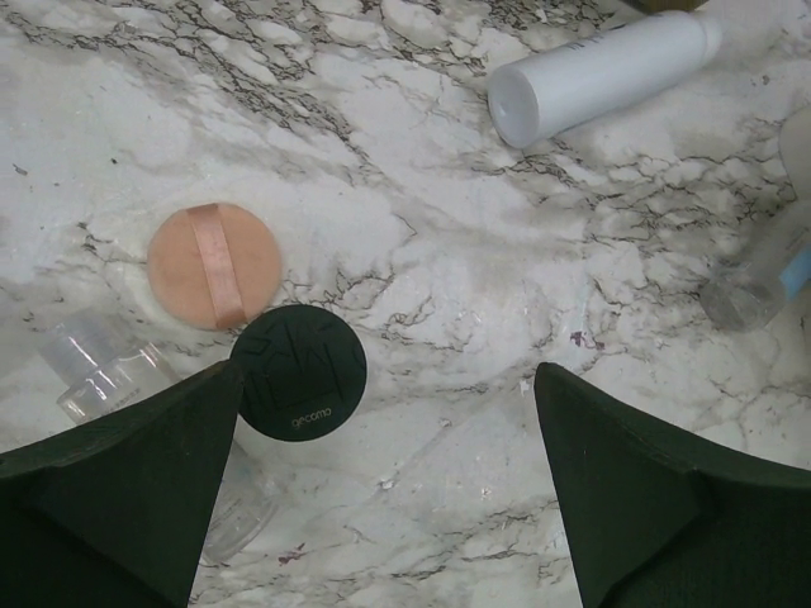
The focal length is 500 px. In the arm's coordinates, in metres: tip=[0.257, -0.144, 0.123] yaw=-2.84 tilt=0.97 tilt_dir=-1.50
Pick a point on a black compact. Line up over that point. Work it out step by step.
Black compact: at (299, 357)
Where the gripper would land: (337, 360)
Error right in the image ≈ -0.017 m
Error up in the image ≈ 0.002 m
Image right, in the arm's axes = (cos(yaw), sin(yaw)) = (cos(-2.84), sin(-2.84)) = (-0.955, -0.297)
Image up, in the arm's axes = (-sin(yaw), cos(yaw)) = (0.297, -0.955)
Move = error right · image right + error up · image up = -0.017 · (-0.955, -0.297) + 0.002 · (0.297, -0.955) = (0.017, 0.003) m
Target = tip + move = (0.257, -0.144) + (0.017, 0.003) = (0.274, -0.141) m
Distance to move = √(0.017² + 0.003²) = 0.017 m
Lined up before the move (within 0.02 m)? 0.017 < 0.02, so yes
